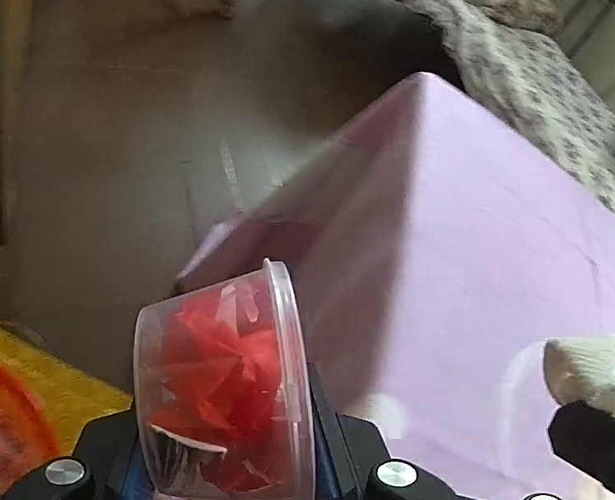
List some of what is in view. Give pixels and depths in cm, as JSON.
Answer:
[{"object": "purple tablecloth", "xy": [501, 268], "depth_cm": 37.2}, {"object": "white tissue", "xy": [591, 367], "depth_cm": 12.5}]

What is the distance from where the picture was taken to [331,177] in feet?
1.96

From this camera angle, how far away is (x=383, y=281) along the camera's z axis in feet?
1.07

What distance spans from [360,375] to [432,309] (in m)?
0.07

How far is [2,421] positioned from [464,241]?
38.8cm

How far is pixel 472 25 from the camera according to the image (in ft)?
3.89

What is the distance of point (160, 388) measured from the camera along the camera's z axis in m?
0.09

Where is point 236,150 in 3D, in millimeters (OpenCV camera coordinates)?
(-147, -211, 1042)

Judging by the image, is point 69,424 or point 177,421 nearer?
point 177,421

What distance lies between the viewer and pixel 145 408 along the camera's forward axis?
88mm

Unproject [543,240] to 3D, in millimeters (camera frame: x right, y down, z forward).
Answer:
(218, -9, 427)

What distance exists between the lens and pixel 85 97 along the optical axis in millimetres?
949

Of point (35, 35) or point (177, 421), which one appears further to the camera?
point (35, 35)

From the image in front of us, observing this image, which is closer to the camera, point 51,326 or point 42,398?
point 42,398

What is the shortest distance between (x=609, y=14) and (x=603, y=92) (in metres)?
0.36

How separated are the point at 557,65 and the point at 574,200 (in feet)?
4.16

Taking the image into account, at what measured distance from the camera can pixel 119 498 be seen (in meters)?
0.07

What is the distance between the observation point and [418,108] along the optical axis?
1.509 ft
